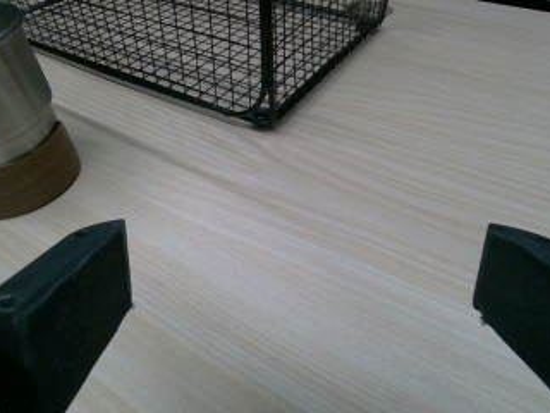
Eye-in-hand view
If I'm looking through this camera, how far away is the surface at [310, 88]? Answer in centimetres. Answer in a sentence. The depth of the surface at [310, 88] is 26.9 centimetres.
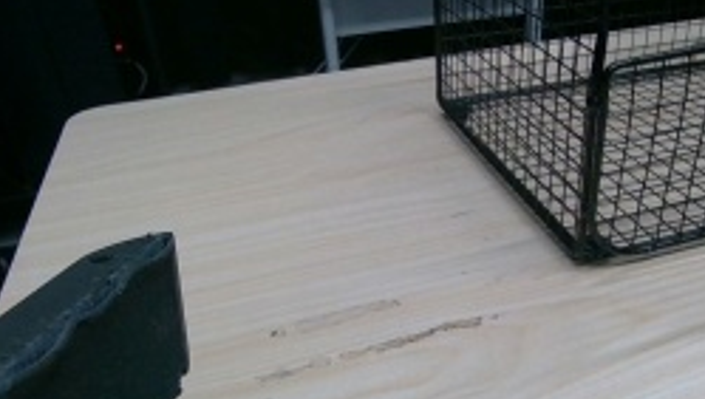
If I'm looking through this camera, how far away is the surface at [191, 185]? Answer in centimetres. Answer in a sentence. The depth of the surface at [191, 185] is 38.6 centimetres.
